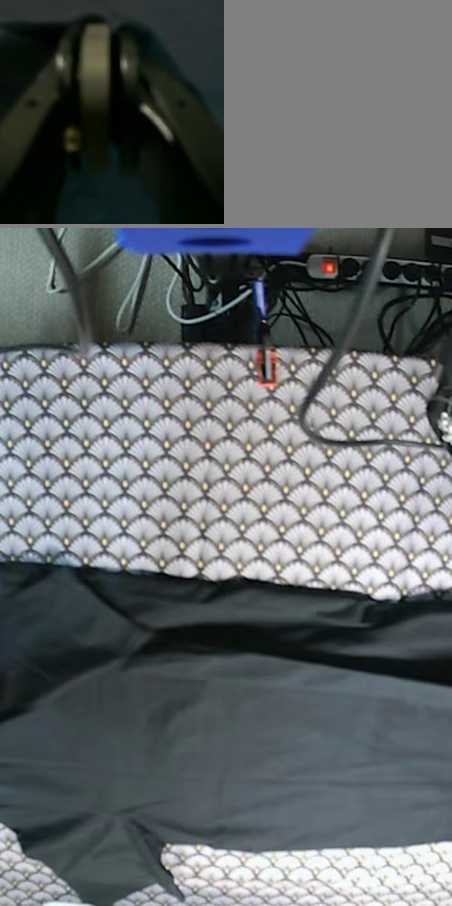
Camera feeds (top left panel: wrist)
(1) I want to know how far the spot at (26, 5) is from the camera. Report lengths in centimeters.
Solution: Roughly 23.4 centimeters.
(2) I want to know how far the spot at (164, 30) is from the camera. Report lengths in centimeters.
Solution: Roughly 22.0 centimeters.
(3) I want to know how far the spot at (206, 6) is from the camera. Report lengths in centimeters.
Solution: Roughly 21.8 centimeters.
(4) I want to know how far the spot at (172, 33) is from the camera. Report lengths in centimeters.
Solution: Roughly 22.0 centimeters.
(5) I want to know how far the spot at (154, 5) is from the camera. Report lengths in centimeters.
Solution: Roughly 22.3 centimeters.
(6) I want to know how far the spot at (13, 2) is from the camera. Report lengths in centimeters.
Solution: Roughly 23.4 centimeters.
